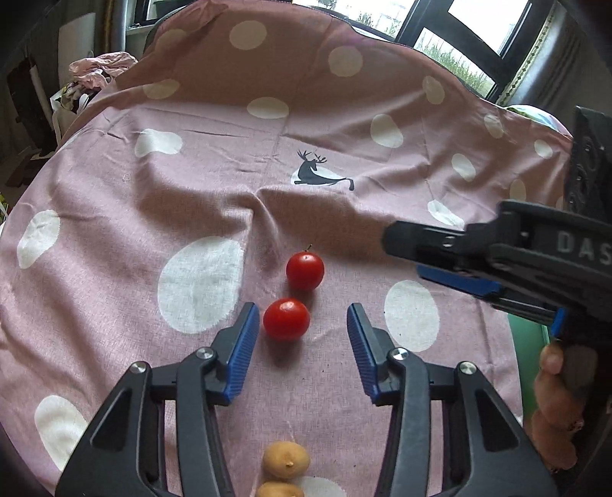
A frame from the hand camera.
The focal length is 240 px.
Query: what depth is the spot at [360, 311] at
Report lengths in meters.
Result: 0.110 meters.
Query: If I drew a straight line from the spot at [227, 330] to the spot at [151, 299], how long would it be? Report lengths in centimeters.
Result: 7.4 centimeters.
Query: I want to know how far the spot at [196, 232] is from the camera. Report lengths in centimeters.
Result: 15.6 centimeters.
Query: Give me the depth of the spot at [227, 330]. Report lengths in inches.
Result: 3.8 inches.
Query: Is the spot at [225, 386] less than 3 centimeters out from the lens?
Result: No.
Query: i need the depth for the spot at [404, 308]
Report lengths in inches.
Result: 7.6 inches.
